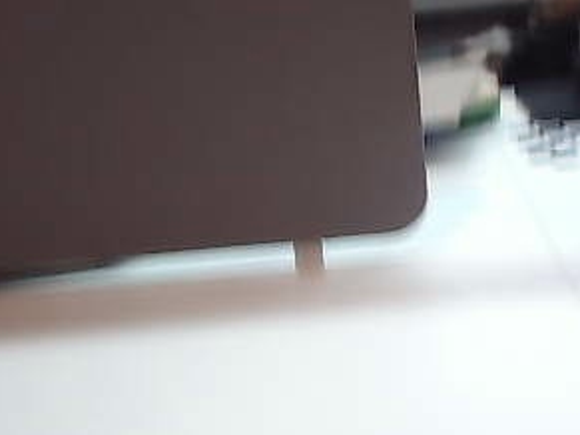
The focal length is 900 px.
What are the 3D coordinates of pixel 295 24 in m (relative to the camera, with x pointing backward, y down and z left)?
(-0.693, -0.141, -0.006)

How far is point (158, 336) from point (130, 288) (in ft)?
0.382

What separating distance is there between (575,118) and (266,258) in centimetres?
58.3

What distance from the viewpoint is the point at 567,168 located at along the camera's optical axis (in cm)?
96.8

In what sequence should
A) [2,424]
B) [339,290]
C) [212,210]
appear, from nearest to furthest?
[2,424]
[339,290]
[212,210]

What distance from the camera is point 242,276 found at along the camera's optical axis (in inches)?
29.97

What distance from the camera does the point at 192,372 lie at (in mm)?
596

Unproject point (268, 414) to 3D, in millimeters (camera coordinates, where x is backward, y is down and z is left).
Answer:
(-524, 114, 13)

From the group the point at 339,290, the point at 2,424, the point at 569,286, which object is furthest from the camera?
the point at 339,290

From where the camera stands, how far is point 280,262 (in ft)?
2.568

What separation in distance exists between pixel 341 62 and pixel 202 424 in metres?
0.306

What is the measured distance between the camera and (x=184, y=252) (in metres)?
0.768

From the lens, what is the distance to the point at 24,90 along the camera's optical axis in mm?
731

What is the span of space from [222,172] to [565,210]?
32.3cm

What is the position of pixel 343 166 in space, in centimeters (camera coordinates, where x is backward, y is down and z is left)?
(-72.6, -4.0, -4.3)

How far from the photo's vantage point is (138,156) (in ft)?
2.427

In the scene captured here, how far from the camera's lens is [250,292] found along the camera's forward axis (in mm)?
722

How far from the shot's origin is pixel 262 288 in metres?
0.729

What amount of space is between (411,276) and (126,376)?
0.235 metres

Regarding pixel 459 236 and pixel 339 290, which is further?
pixel 459 236

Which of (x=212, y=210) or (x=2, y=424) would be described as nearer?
(x=2, y=424)

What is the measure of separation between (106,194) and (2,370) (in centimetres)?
17.3

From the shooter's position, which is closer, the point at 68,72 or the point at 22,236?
the point at 68,72
